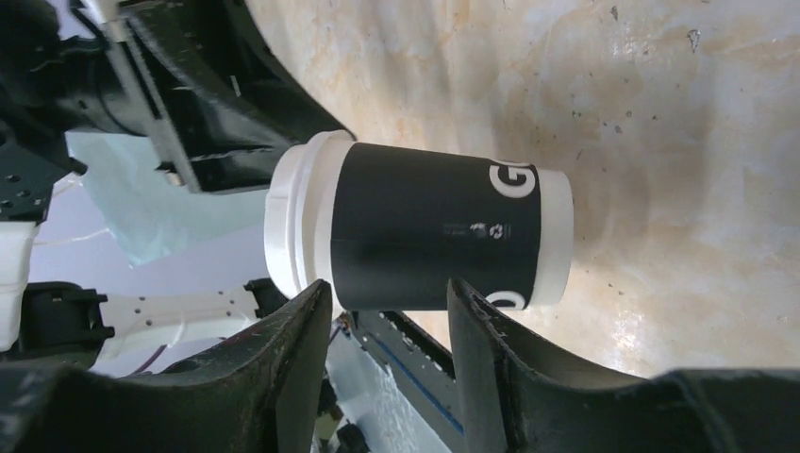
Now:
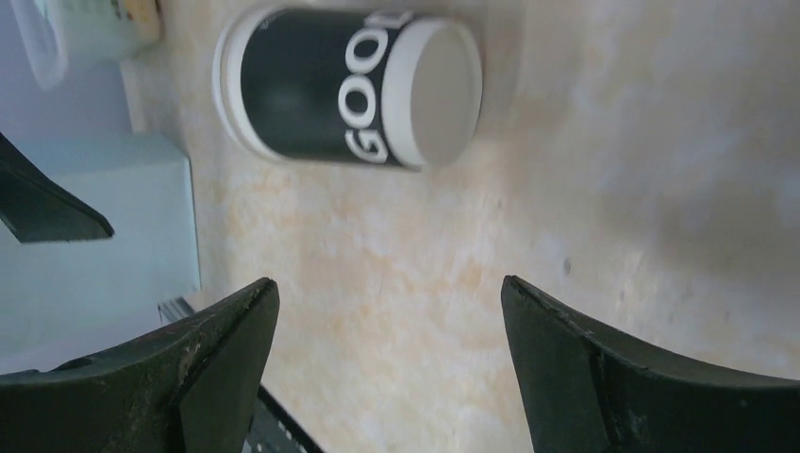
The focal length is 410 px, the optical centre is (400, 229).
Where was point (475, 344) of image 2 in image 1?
[481, 88]
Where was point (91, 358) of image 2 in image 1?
on the gripper
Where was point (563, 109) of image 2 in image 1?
out of view
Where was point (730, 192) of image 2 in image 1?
out of view
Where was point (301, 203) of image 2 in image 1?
[341, 48]
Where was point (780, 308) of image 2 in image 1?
out of view
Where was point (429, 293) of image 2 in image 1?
[437, 58]
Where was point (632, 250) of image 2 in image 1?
out of view
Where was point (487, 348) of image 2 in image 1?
[491, 83]
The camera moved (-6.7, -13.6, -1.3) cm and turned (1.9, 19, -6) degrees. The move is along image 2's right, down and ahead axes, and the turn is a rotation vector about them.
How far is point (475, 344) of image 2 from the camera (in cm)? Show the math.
In image 1: (481, 88)
Lens distortion: small
Without the rotation = (481, 88) rotated by (-1.9, -19, 6) degrees = (357, 107)
Disparity in y = 107 − 344 = -237 px
Pixels from centre = 107 − 229 = -122 px
Depth = (focal length × move down − pixels from centre × move ahead) ÷ disparity = (410 × (-13.6) − (-122) × (-1.3)) ÷ (-237) = (-5576 − 158.6) ÷ (-237) = -5734.6 ÷ (-237) = 24.2 cm
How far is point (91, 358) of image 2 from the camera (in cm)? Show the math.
In image 1: it moves with the camera, so can't triangulate
Depth by eye ≈ 7.8 cm
